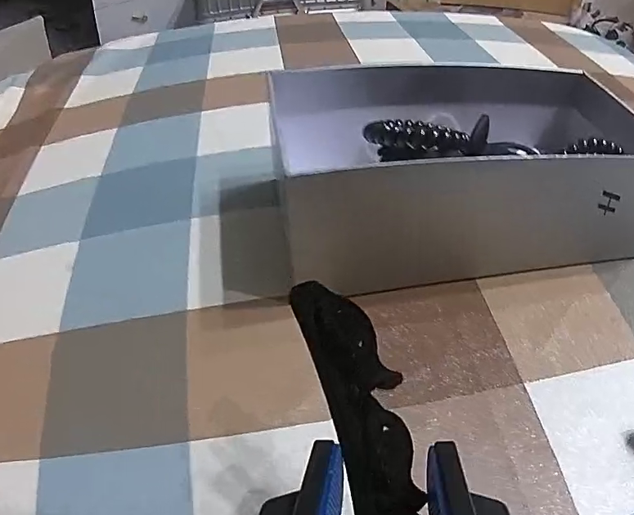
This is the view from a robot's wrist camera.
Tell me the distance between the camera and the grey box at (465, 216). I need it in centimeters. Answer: 19.1
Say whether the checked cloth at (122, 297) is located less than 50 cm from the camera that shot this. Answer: Yes.
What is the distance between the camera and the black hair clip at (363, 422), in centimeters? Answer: 11.7
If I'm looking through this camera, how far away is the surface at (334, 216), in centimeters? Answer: 18.2
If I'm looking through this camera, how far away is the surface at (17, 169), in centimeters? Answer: 31.9
